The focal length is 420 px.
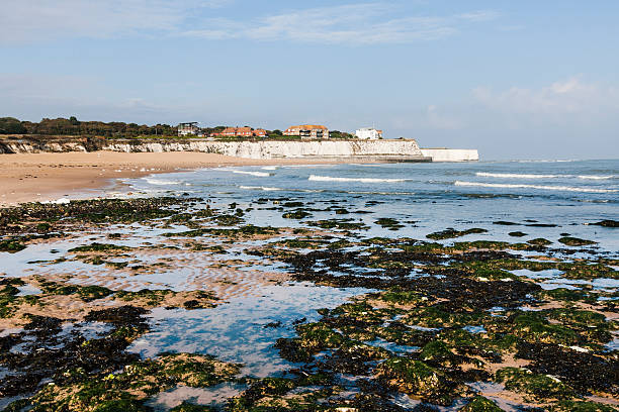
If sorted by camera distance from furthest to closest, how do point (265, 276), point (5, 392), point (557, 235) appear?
point (557, 235), point (265, 276), point (5, 392)

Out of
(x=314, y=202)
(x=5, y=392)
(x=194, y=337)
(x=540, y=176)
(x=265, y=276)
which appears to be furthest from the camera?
(x=540, y=176)

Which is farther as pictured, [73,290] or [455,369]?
[73,290]

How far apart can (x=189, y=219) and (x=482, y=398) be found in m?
16.5

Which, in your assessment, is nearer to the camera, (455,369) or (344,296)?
(455,369)

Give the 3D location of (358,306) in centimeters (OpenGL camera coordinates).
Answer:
(93, -192, -809)

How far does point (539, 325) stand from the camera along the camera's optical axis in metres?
6.95

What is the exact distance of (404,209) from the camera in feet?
80.1

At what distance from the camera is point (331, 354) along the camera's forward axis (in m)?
6.15

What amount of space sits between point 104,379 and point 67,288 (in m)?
4.50

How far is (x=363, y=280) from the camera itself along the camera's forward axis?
1004 centimetres

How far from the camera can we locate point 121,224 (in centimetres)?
1781

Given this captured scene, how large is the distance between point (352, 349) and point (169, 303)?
3927 mm

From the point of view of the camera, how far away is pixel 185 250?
1303 cm

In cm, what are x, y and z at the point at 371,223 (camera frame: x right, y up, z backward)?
(279, -79, -1903)

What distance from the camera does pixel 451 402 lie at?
4930mm

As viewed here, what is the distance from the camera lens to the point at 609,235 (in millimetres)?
16031

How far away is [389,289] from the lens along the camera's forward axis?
30.6ft

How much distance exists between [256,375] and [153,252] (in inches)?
328

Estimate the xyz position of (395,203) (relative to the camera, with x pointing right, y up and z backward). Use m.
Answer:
(5.64, 0.16, -27.66)

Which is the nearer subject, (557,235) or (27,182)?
(557,235)

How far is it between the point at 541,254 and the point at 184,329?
10675 millimetres

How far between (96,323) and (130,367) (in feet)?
7.02
